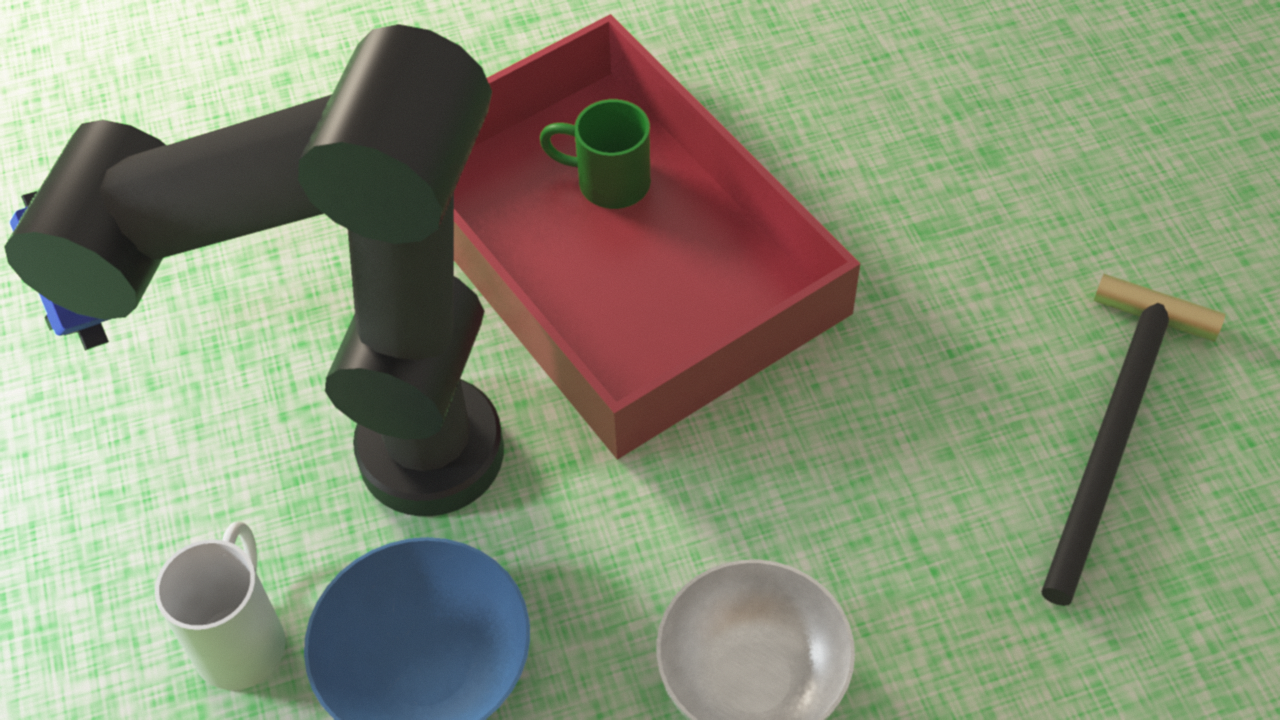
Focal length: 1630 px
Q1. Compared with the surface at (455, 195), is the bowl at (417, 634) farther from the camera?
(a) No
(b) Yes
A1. (a) No

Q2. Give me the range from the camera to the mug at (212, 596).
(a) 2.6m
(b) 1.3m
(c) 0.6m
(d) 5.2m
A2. (b) 1.3m

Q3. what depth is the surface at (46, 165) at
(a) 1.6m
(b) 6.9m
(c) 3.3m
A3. (a) 1.6m

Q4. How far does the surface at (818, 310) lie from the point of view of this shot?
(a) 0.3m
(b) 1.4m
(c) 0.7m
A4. (b) 1.4m

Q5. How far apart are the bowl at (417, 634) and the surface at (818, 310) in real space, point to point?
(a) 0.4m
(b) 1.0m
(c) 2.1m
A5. (a) 0.4m

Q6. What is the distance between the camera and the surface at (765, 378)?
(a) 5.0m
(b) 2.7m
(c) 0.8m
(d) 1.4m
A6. (d) 1.4m

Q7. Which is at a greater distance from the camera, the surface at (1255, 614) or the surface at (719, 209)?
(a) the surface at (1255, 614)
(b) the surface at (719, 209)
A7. (b) the surface at (719, 209)

